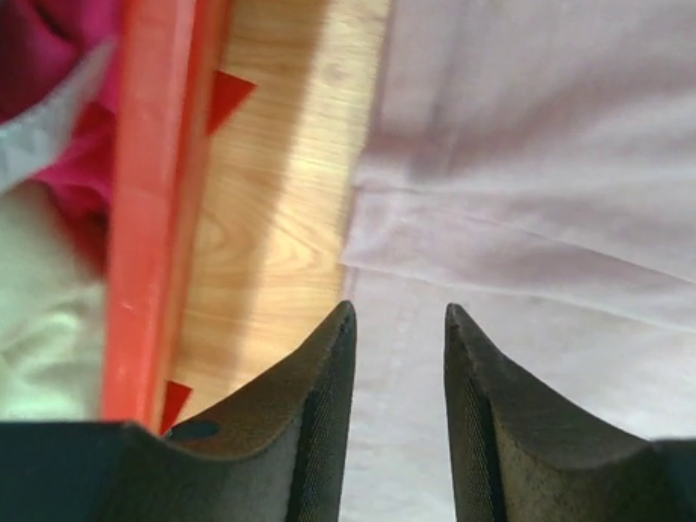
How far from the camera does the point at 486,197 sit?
192 millimetres

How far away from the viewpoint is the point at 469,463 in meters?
0.089

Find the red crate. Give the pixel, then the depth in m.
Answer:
(159, 142), 0.118 m

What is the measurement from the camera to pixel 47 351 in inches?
7.08

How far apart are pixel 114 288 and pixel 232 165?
7.8 cm

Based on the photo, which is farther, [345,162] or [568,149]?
[345,162]

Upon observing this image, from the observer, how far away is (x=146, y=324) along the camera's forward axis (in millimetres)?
148

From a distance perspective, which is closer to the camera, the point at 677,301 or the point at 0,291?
the point at 0,291

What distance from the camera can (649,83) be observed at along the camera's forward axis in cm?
16.2

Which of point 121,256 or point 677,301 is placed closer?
point 121,256

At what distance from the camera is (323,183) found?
20.6 centimetres

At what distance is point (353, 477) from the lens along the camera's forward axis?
297 mm

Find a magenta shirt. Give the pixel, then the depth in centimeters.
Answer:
[53,6], 10.5 centimeters

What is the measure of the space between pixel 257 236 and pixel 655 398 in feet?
0.553

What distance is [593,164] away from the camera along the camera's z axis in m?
0.178

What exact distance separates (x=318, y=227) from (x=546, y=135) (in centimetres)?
8.6

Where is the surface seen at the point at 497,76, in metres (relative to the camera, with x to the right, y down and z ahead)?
(0.045, -0.055, 0.171)

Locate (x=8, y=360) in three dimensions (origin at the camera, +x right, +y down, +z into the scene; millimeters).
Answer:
(-97, 28, 179)

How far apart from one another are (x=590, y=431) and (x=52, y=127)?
0.107 meters
